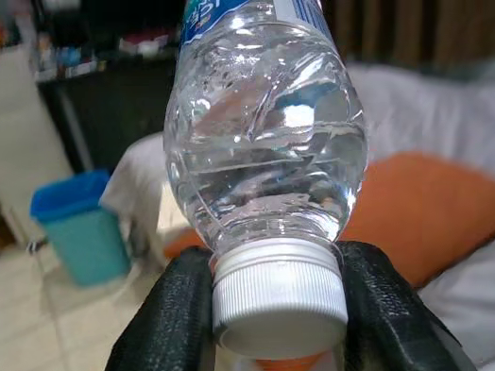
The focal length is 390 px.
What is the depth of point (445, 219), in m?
0.455
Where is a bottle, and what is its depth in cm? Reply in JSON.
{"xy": [264, 143], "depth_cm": 9.7}
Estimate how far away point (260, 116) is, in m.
0.100
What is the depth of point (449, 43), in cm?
105.1
